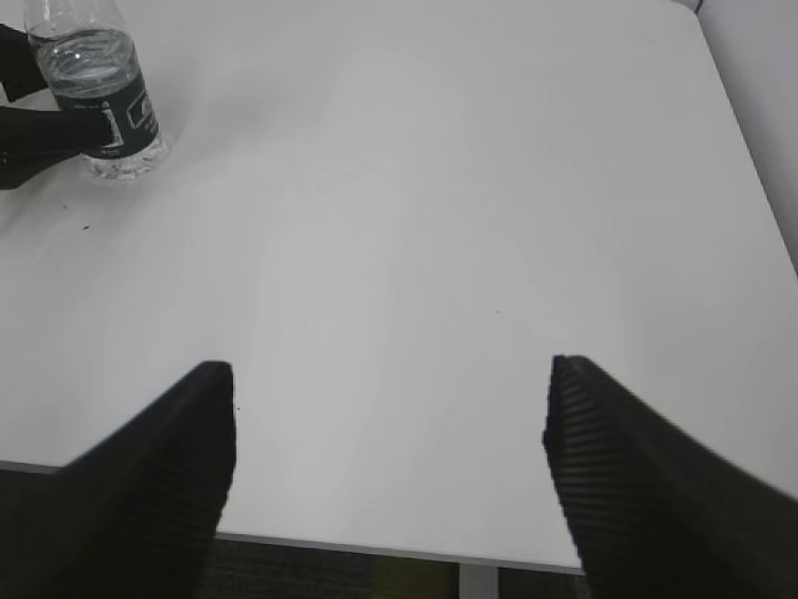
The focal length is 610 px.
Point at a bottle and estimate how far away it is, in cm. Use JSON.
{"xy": [84, 49], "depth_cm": 37.4}
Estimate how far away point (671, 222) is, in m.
0.471
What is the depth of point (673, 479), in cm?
7.8
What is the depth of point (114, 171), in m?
0.446
